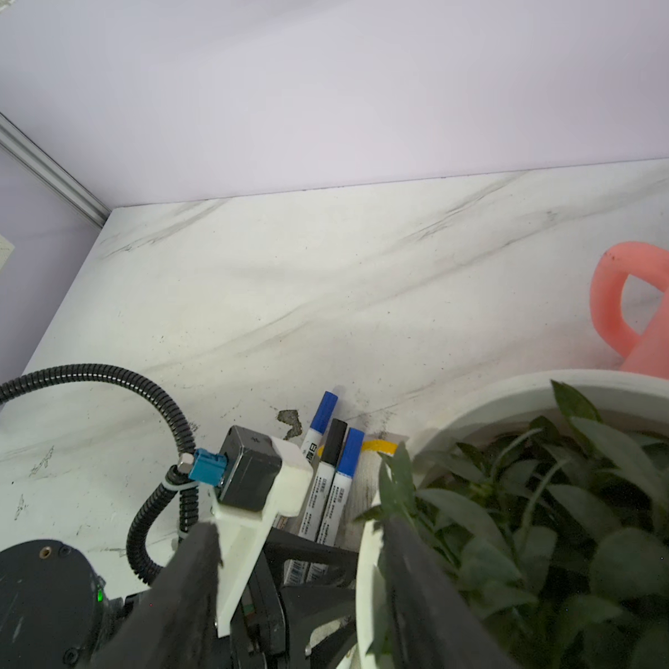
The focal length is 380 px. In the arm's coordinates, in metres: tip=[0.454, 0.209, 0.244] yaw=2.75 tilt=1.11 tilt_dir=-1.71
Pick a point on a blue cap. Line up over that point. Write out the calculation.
Blue cap: at (329, 400)
Where the gripper would land: (437, 568)
Error right in the image ~ -0.065 m
Error up in the image ~ 0.121 m
Image right, in the arm's axes = (cos(yaw), sin(yaw)) = (cos(2.75), sin(2.75)) = (-0.924, 0.382)
Image up, in the arm's axes = (-sin(yaw), cos(yaw)) = (-0.382, -0.924)
Move = error right * image right + error up * image up = -0.065 * (-0.924, 0.382) + 0.121 * (-0.382, -0.924) = (0.014, -0.137) m
New position = tip + move = (0.454, 0.209) + (0.014, -0.137) = (0.468, 0.072) m
Distance to move = sqrt(0.014**2 + (-0.137)**2) = 0.138 m
Lined up before the move (within 0.02 m)? 0.138 >= 0.02, so no
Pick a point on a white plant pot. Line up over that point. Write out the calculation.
White plant pot: at (638, 402)
Where the gripper would land: (437, 568)
Error right in the image ~ 0.103 m
Error up in the image ~ 0.041 m
Image right, in the arm's axes = (cos(yaw), sin(yaw)) = (cos(2.75), sin(2.75)) = (-0.924, 0.382)
Image up, in the arm's axes = (-sin(yaw), cos(yaw)) = (-0.382, -0.924)
Move = error right * image right + error up * image up = 0.103 * (-0.924, 0.382) + 0.041 * (-0.382, -0.924) = (-0.111, 0.001) m
New position = tip + move = (0.454, 0.209) + (-0.111, 0.001) = (0.343, 0.210) m
Distance to move = sqrt((-0.111)**2 + 0.001**2) = 0.111 m
Lined up before the move (within 0.02 m)? 0.111 >= 0.02, so no
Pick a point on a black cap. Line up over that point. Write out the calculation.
Black cap: at (337, 433)
Where the gripper would land: (437, 568)
Error right in the image ~ -0.056 m
Error up in the image ~ 0.089 m
Image right, in the arm's axes = (cos(yaw), sin(yaw)) = (cos(2.75), sin(2.75)) = (-0.924, 0.382)
Image up, in the arm's axes = (-sin(yaw), cos(yaw)) = (-0.382, -0.924)
Move = error right * image right + error up * image up = -0.056 * (-0.924, 0.382) + 0.089 * (-0.382, -0.924) = (0.018, -0.104) m
New position = tip + move = (0.454, 0.209) + (0.018, -0.104) = (0.472, 0.105) m
Distance to move = sqrt(0.018**2 + (-0.104)**2) = 0.106 m
Lined up before the move (within 0.02 m)? 0.106 >= 0.02, so no
